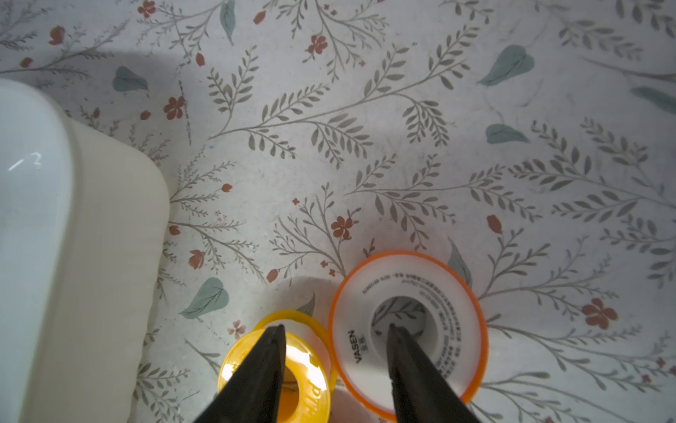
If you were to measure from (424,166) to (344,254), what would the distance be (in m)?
0.068

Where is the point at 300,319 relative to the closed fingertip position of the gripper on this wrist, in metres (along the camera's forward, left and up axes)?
(0.042, 0.021, -0.010)

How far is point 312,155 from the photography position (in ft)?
0.497

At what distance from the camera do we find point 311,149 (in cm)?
15.2

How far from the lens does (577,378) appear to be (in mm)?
120

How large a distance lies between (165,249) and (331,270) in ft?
0.371

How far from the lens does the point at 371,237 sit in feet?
0.464

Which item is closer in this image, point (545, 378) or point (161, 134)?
point (545, 378)

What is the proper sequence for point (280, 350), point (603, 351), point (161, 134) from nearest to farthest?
point (280, 350), point (603, 351), point (161, 134)

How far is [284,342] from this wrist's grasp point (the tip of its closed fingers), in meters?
0.023

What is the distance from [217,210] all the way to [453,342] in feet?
0.497

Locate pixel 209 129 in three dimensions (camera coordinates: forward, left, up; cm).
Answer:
(16.3, 8.6, 5.0)

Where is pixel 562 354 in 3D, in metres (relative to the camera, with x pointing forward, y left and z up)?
(0.122, -0.118, -0.071)

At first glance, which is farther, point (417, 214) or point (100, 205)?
point (417, 214)

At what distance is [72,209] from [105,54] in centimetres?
16.0

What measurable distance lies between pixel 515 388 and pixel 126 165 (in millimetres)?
227

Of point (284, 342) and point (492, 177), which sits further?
point (492, 177)

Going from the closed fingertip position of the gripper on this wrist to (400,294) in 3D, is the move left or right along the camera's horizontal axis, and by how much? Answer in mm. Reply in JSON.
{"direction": "right", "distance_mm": 31}

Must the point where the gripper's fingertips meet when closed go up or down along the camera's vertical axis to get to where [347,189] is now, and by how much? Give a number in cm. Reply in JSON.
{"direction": "up", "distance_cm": 6.1}

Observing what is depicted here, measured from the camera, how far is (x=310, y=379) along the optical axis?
0.115 metres

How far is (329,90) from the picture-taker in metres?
0.155

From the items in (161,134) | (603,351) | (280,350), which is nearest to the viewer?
(280,350)

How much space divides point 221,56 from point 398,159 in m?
0.142

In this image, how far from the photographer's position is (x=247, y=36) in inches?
6.57

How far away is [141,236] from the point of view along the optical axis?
0.424ft

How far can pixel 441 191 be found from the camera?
5.47 inches

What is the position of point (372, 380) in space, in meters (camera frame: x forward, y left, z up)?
(0.113, -0.018, -0.077)
